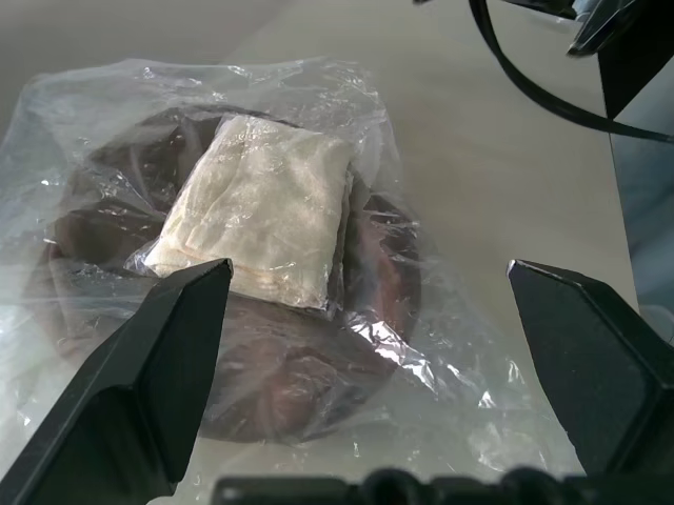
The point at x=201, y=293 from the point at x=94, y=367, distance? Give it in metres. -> That's roughly 0.025 m.
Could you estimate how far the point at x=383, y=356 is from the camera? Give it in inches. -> Roughly 7.8 in from the viewpoint.
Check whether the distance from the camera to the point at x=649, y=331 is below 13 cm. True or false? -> true
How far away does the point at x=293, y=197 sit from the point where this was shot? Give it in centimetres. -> I'd say 20.8 cm.
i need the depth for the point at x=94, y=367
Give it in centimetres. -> Estimated at 6.1 cm.
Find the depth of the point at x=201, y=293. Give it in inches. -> Somewhere near 3.2 in.
